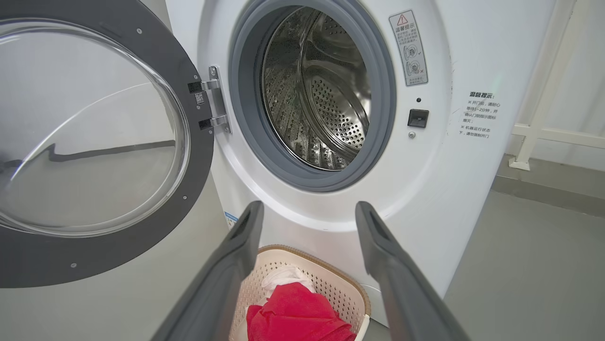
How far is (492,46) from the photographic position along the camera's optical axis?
211mm

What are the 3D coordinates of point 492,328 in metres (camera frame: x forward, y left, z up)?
(0.501, -0.436, -0.315)

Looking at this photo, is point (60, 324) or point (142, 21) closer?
point (142, 21)

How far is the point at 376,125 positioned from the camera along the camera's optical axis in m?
0.33

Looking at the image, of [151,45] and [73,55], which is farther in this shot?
[151,45]

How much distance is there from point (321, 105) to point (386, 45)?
52.3cm

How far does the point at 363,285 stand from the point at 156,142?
0.51 meters

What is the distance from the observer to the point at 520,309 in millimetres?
531

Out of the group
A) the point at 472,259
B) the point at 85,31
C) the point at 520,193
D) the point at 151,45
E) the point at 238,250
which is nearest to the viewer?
the point at 238,250

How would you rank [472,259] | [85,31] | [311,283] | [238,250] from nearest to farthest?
1. [238,250]
2. [85,31]
3. [311,283]
4. [472,259]

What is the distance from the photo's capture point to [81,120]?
37.5cm

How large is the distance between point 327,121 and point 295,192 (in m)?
0.39

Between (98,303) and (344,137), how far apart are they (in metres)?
0.89

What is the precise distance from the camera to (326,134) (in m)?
0.83

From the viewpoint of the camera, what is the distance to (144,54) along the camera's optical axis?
394mm

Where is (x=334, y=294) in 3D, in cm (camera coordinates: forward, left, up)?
(52.6, -7.8, -24.0)

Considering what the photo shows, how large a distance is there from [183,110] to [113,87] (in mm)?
115

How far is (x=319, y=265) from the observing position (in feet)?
1.72

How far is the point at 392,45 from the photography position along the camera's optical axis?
0.28 metres

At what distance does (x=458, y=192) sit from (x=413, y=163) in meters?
0.07

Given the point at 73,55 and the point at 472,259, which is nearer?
the point at 73,55

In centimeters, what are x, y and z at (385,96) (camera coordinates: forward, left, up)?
(30.8, -11.4, 12.4)

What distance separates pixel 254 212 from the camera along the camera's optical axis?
9.8cm
